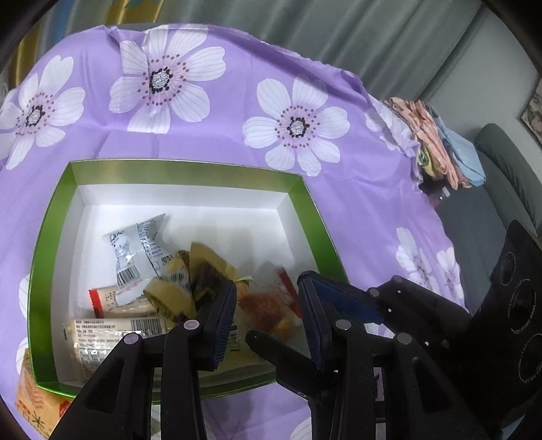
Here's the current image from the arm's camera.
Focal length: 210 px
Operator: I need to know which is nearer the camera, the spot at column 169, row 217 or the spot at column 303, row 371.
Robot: Of the spot at column 303, row 371 and the spot at column 169, row 217, the one nearer the lens is the spot at column 303, row 371.
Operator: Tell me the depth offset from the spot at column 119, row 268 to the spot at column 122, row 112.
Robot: The depth of the spot at column 122, row 112 exceeds that of the spot at column 119, row 268 by 5.1 in.
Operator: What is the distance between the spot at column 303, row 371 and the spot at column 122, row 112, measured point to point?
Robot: The actual distance between the spot at column 303, row 371 and the spot at column 122, row 112 is close to 17.6 in.
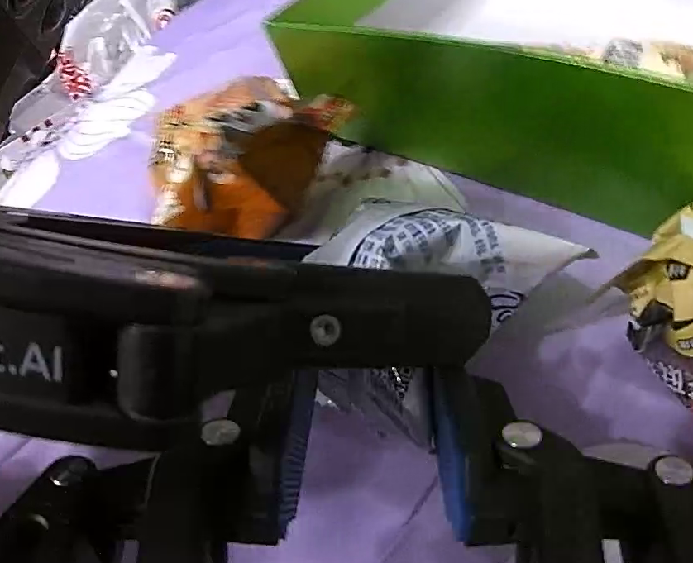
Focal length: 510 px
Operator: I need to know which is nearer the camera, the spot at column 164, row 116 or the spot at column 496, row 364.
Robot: Of the spot at column 496, row 364 and the spot at column 164, row 116, the one nearer the lens is the spot at column 496, row 364.
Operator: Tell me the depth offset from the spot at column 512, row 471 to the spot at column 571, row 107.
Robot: The depth of the spot at column 571, row 107 exceeds that of the spot at column 512, row 471 by 2.8 in.
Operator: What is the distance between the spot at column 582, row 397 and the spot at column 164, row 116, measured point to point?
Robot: The actual distance between the spot at column 582, row 397 and the spot at column 164, row 116 is close to 10.4 in.
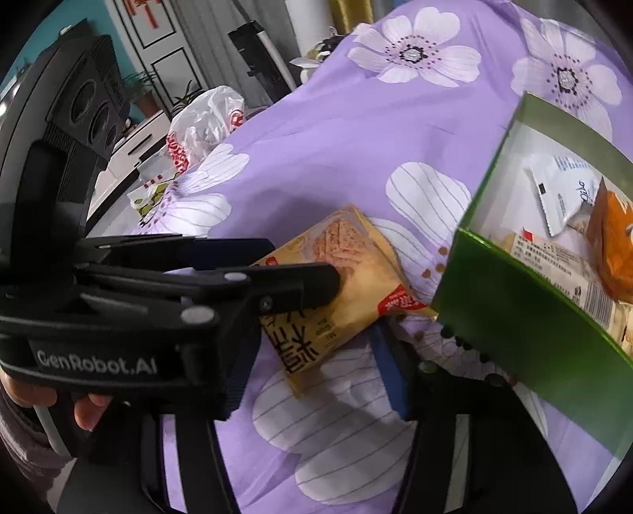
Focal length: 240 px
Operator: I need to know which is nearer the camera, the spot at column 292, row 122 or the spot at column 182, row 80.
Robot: Of the spot at column 182, row 80 and the spot at column 292, row 122, the one nearer the lens is the spot at column 292, row 122.
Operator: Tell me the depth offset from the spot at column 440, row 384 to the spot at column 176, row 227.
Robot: The depth of the spot at column 176, row 227 exceeds that of the spot at column 440, row 384 by 5.2 in.
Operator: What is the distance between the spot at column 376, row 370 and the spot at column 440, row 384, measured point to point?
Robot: The actual distance between the spot at column 376, row 370 and the spot at column 440, row 384 is close to 2.0 in.
